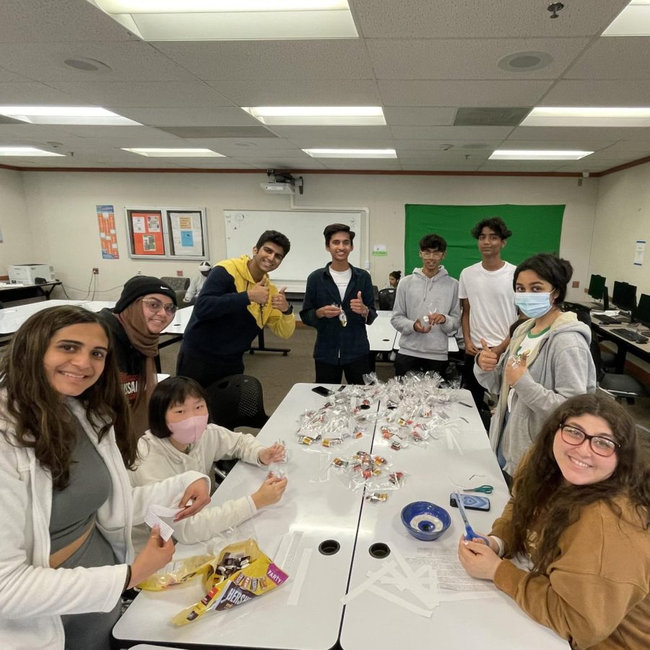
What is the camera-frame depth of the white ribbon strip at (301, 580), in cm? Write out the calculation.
Edge pixels: (308, 548), (291, 605)
True size across the view ≈ 17.2 cm
Apparent size = √((308 − 291)² + (605 − 548)²) = 59 px
Focal length ≈ 390 px
Depth = focal length × true size ÷ apparent size = 390 × 17.2 ÷ 59 = 113.7 cm
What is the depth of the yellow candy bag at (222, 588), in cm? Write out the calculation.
Edge pixels: (171, 622), (285, 573)
True size across the view ≈ 34.1 cm
Apparent size = √((285 − 171)² + (622 − 573)²) = 124 px
Depth = focal length × true size ÷ apparent size = 390 × 34.1 ÷ 124 = 107.2 cm
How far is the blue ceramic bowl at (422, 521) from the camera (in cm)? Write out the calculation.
Edge pixels: (400, 519), (451, 519)
True size across the view ≈ 17.0 cm
Apparent size = 451 − 400 = 51 px
Depth = focal length × true size ÷ apparent size = 390 × 17.0 ÷ 51 = 130.0 cm
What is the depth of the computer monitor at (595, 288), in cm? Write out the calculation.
Edge pixels: (597, 274), (597, 300)
True size across the view ≈ 35.9 cm
Apparent size = 300 − 274 = 26 px
Depth = focal length × true size ÷ apparent size = 390 × 35.9 ÷ 26 = 538.5 cm
